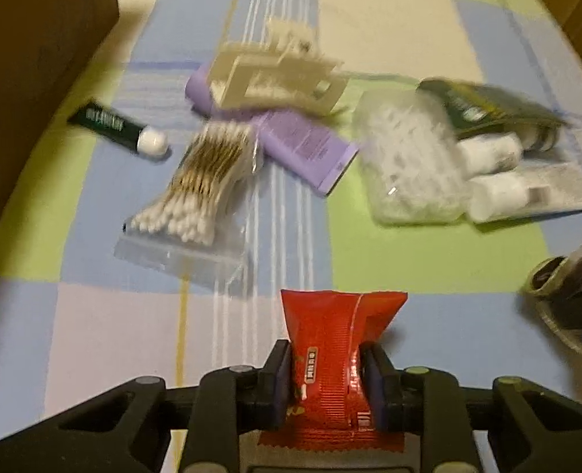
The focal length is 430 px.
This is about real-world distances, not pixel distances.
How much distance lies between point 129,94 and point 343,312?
218 mm

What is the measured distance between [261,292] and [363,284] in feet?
0.175

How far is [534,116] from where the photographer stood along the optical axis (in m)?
0.259

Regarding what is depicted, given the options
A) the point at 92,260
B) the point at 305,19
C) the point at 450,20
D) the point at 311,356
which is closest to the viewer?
the point at 311,356

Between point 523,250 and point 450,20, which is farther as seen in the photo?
point 450,20

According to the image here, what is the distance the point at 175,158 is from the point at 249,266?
8.3 cm

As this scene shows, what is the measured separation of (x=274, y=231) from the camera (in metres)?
0.230

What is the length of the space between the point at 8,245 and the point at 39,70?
0.108 meters

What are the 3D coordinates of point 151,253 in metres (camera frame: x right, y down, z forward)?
(-0.073, 0.009, 0.215)

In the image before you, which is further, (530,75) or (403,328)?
(530,75)

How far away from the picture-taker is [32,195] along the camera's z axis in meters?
0.223

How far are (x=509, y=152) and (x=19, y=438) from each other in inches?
11.25

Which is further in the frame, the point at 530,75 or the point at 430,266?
the point at 530,75

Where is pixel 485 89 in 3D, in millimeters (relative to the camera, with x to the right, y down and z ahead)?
(150, -117, 296)

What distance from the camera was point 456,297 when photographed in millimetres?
222

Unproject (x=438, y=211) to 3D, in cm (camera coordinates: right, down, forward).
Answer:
(8.3, -1.4, 23.2)

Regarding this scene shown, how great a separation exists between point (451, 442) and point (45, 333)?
0.196m

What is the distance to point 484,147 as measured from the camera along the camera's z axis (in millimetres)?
246

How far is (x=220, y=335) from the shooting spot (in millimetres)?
199

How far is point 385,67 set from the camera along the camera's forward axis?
31.0 centimetres

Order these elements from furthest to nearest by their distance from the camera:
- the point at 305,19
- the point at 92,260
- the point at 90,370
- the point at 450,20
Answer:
the point at 450,20
the point at 305,19
the point at 92,260
the point at 90,370

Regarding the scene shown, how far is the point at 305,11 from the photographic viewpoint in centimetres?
33.5

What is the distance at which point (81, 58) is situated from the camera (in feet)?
0.879
